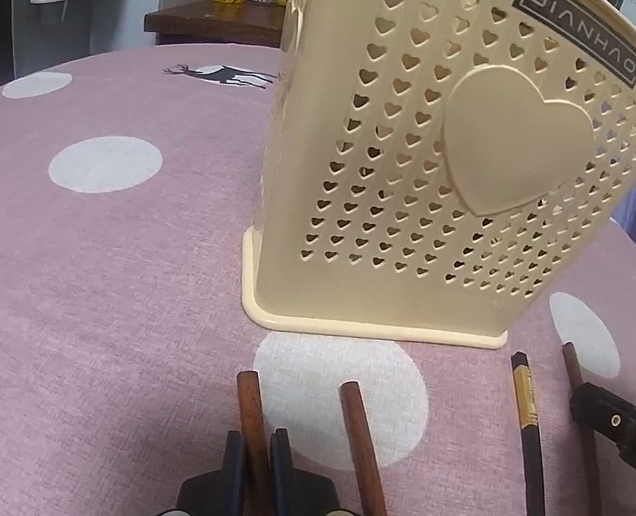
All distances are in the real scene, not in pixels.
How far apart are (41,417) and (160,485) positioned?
0.048 m

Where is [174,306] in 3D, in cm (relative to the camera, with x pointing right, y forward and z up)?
(-5.6, 15.4, -1.8)

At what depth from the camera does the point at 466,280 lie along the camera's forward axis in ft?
0.517

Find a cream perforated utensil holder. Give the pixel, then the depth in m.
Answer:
(452,170), 0.116 m

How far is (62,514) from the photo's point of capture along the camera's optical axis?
0.281 ft

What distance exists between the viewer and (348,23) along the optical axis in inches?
3.36

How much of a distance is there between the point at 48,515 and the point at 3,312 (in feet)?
0.283

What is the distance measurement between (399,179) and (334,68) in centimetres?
4.0

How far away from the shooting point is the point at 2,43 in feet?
1.539

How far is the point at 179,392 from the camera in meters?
0.128

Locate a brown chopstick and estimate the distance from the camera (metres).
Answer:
(251,404), 0.130 metres

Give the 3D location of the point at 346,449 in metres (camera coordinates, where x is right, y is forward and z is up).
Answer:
(0.011, 0.130, -0.064)

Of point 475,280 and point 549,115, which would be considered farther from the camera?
point 475,280

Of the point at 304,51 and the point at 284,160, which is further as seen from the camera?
the point at 284,160

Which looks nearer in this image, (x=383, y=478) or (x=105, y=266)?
(x=383, y=478)

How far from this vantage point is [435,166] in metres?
0.118

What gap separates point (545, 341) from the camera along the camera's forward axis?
207mm

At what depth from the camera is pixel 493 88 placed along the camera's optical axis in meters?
0.097
